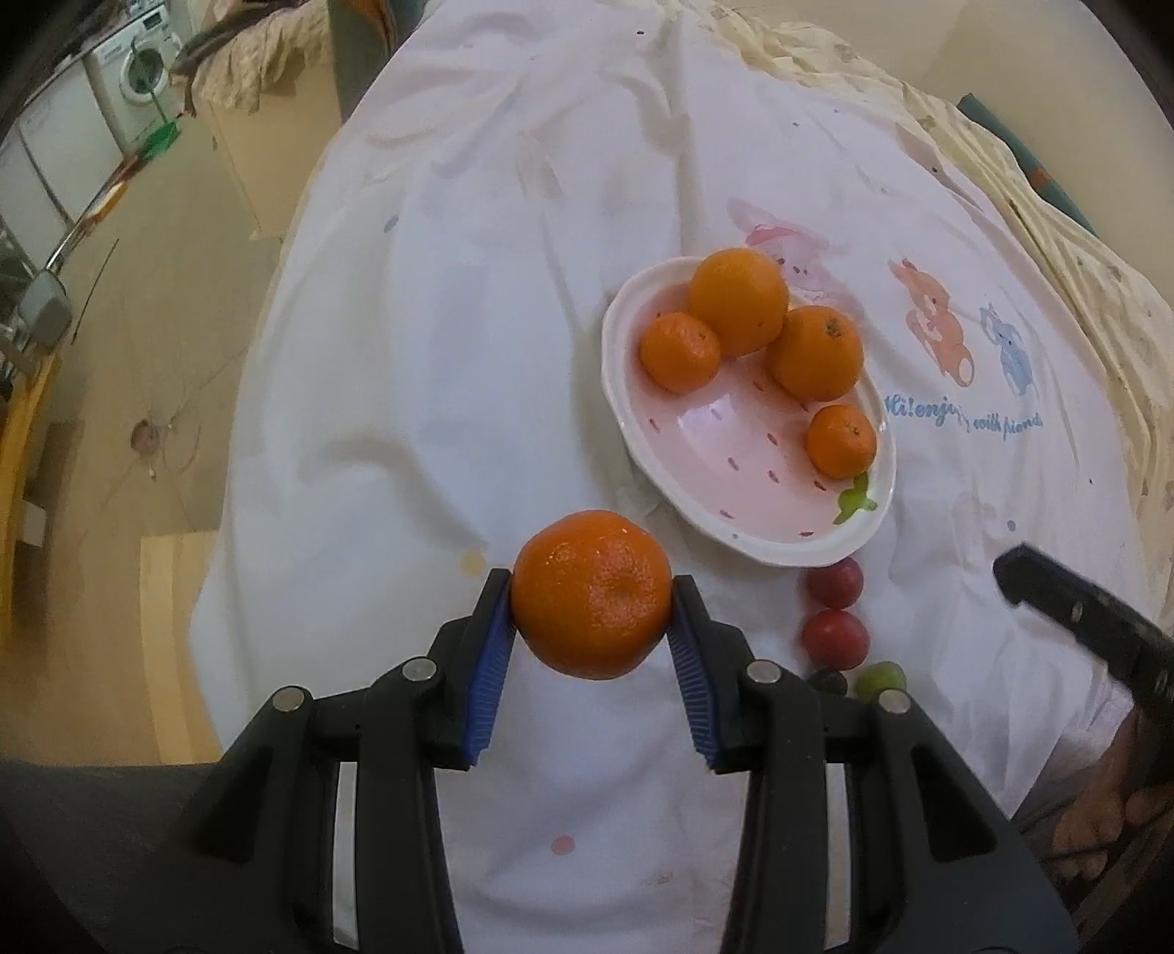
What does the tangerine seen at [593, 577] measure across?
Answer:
3.9 cm.
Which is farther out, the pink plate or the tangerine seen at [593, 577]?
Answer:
The pink plate.
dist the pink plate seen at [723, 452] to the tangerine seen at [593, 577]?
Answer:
16.1 cm.
